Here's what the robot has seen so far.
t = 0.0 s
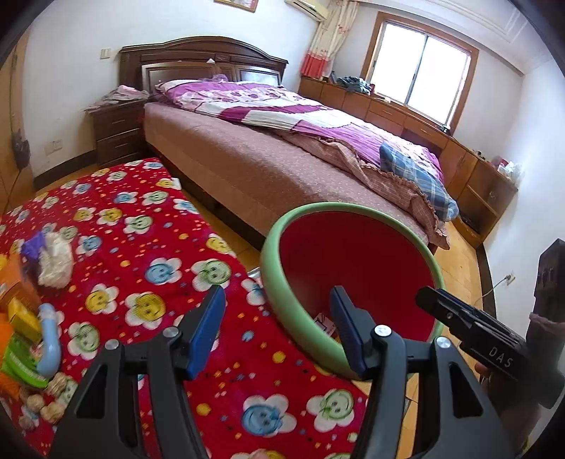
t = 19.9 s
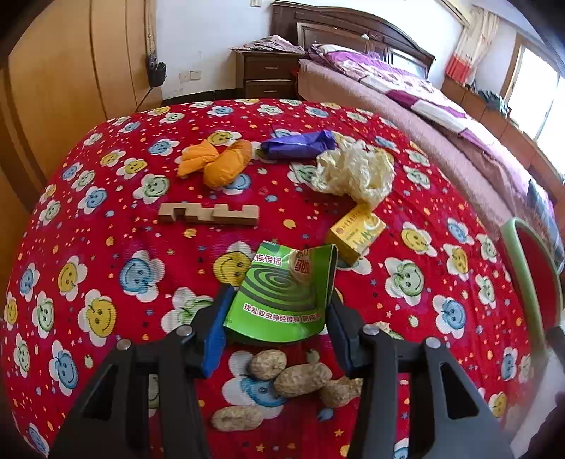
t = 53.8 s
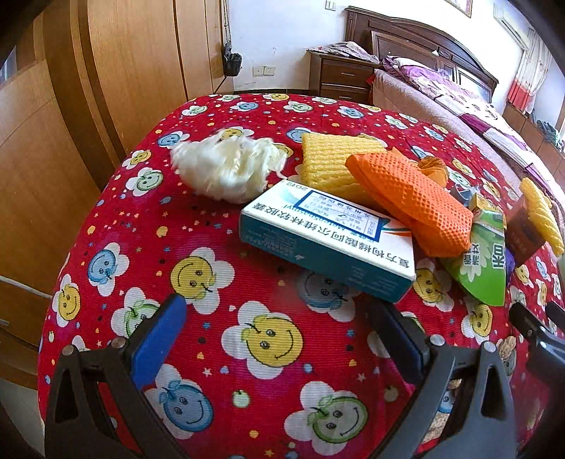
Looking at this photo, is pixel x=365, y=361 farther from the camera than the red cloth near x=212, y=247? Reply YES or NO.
NO
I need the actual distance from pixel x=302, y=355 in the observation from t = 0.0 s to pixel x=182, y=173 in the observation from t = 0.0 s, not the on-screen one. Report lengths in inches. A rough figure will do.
roughly 49 in
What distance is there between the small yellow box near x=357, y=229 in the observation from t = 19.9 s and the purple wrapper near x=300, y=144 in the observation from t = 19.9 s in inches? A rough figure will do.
roughly 4 in
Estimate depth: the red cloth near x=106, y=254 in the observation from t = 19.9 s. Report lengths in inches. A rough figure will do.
roughly 5 in
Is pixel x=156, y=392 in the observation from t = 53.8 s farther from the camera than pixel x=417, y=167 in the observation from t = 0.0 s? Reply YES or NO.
NO
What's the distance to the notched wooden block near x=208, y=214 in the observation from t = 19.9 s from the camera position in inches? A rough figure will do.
roughly 6 in
